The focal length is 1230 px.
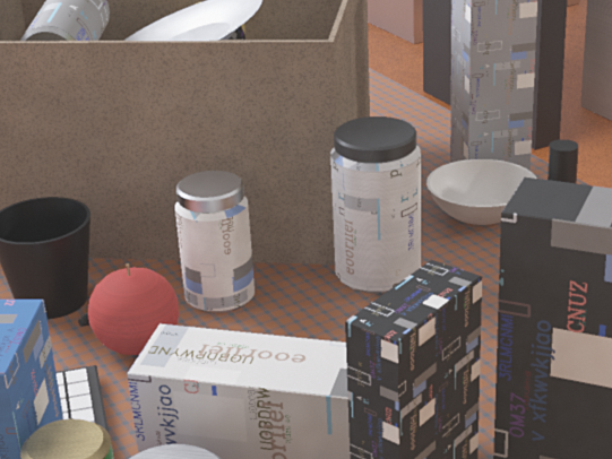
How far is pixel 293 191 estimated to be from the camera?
113.3 cm

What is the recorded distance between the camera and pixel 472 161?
1270 millimetres

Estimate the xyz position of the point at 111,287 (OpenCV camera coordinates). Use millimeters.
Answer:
(-160, 48, 1011)

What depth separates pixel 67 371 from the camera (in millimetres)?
998

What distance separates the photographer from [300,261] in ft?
3.83

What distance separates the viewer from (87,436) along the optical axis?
721 millimetres

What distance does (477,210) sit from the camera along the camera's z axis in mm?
1182

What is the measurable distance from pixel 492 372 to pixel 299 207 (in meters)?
0.25

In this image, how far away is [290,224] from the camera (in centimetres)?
114.9

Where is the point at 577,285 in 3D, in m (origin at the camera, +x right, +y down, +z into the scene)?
(0.172, 0.035, 0.784)

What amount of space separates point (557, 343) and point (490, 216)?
389mm

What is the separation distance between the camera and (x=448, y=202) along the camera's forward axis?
46.93 inches

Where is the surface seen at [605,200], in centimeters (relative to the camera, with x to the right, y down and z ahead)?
(19.1, -1.8, 78.9)

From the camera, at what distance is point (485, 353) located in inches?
40.14
